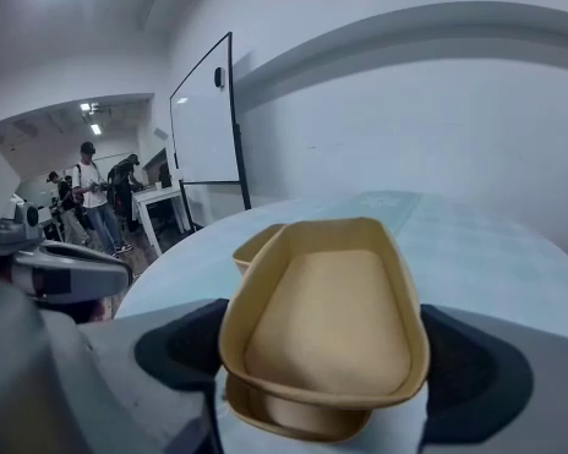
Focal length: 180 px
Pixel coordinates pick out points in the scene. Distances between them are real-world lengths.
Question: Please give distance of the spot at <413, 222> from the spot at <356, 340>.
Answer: 44.8 cm

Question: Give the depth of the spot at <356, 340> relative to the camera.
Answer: 10.4 cm

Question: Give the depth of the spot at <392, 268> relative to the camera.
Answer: 11.8 cm

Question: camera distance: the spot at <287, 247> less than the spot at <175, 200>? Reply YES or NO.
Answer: YES

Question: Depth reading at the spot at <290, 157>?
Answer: 113.6 cm

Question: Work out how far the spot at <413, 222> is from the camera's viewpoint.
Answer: 42.2 cm

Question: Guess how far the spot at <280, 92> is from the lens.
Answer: 101.4 cm

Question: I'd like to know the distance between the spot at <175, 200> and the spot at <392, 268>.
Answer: 337.3 cm

